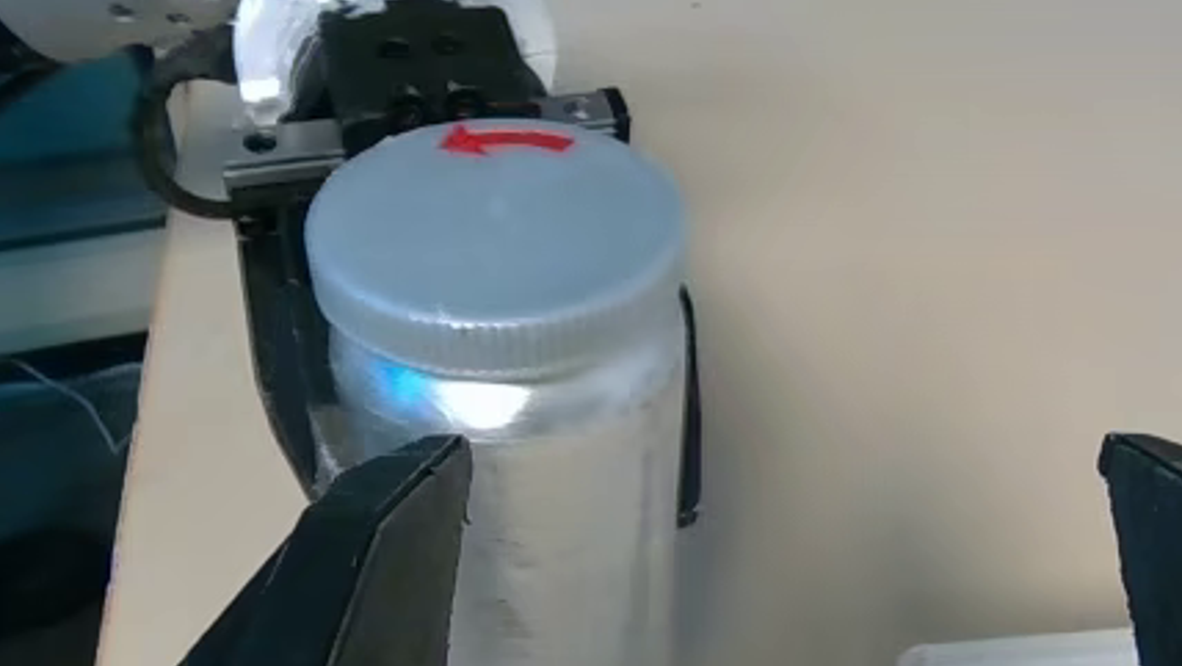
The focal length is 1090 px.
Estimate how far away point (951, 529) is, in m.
0.32
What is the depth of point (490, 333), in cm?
13.0
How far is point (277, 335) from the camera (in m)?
0.18
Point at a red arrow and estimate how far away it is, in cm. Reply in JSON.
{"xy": [462, 142], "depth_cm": 15.1}
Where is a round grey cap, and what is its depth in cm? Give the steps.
Position in the image: (492, 247)
Opposite edges: (307, 248), (683, 248)
Size in pixels = 683 − 307 = 376 px
Actual size ≈ 4.8 cm
Depth = focal length × actual size / size in pixels = 1090 × 4.8 / 376 = 13.9 cm
